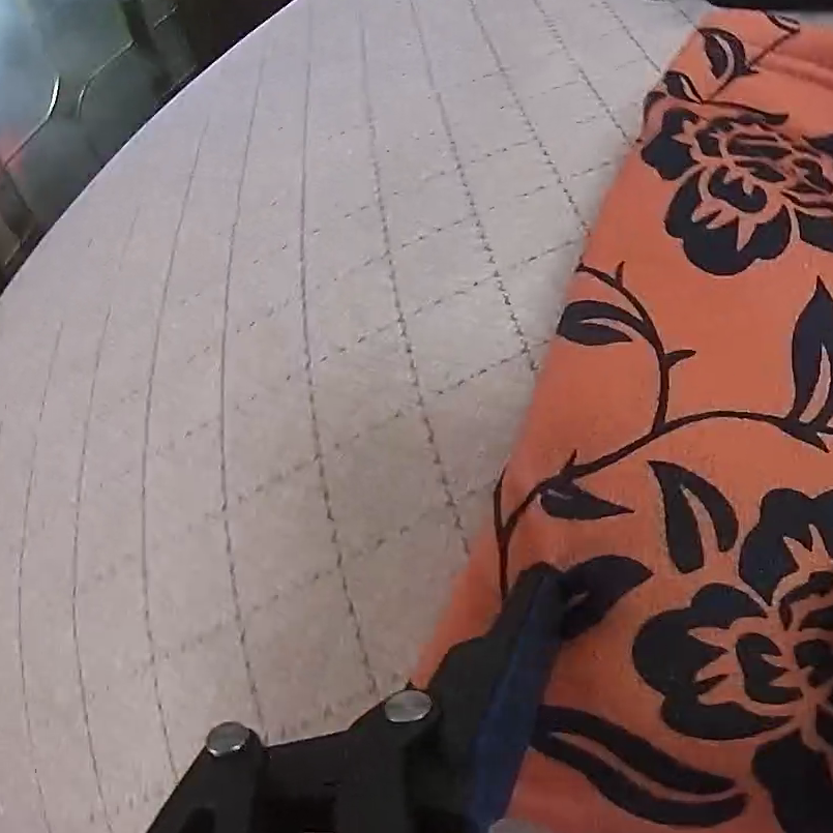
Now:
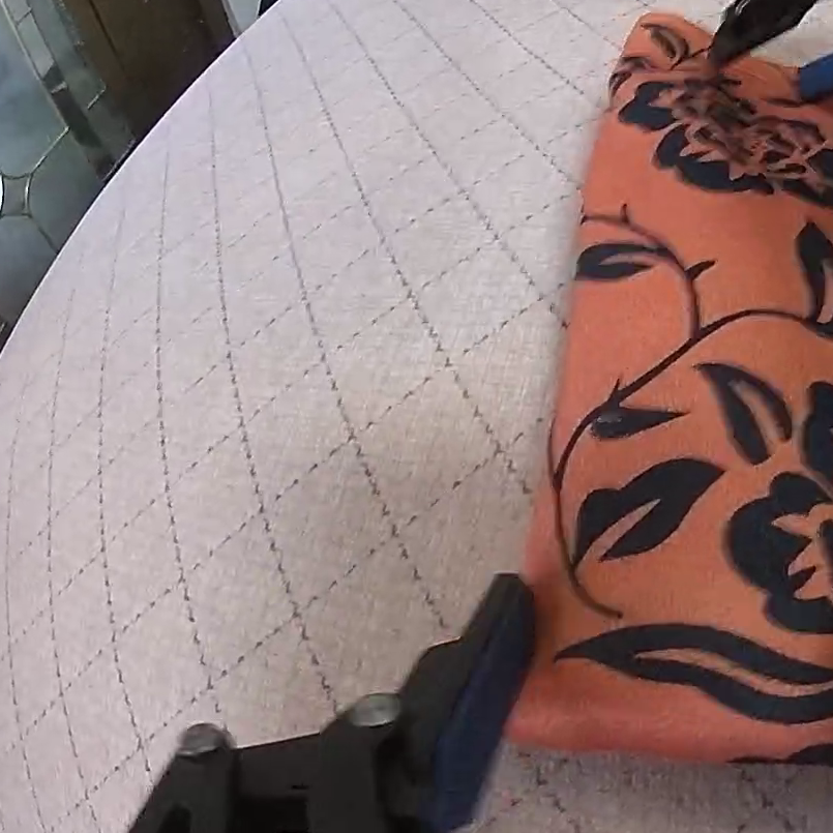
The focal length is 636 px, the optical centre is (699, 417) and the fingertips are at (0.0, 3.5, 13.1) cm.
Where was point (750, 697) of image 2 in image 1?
[630, 793]
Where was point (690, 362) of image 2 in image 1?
[646, 457]
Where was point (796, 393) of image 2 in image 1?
[746, 503]
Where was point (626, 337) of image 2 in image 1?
[590, 412]
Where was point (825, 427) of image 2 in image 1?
[775, 536]
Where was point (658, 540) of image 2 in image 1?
[580, 629]
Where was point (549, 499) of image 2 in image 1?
[493, 559]
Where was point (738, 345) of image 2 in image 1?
[696, 448]
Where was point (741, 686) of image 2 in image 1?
[624, 782]
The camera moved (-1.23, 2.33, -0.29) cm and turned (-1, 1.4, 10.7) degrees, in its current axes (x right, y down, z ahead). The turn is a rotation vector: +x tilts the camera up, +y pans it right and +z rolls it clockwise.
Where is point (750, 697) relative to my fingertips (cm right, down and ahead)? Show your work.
In image 1: (630, 793)
Lens distortion: too large to triangulate
Depth ≈ 11.2 cm
Right of the camera ≈ 1.0 cm
Down from the camera ≈ 5.3 cm
From the fingertips = (right, down, depth) − fingertips = (1.0, 5.3, 11.2) − (0.0, 3.5, 13.1) = (1.0, 1.8, -1.9) cm
Between the fingers? maybe
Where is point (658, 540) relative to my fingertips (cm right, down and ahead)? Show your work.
In image 1: (580, 629)
Lens distortion: too large to triangulate
Depth ≈ 12.7 cm
Right of the camera = (x − centre x) × depth / focal length = (658 − 699) × 12.7 / 636 = -0.8 cm
Down from the camera = (y − centre y) × depth / focal length = (540 − 417) × 12.7 / 636 = 2.5 cm
From the fingertips = (right, down, depth) − fingertips = (-0.8, 2.5, 12.7) − (0.0, 3.5, 13.1) = (-0.8, -1.0, -0.4) cm
Between the fingers? maybe
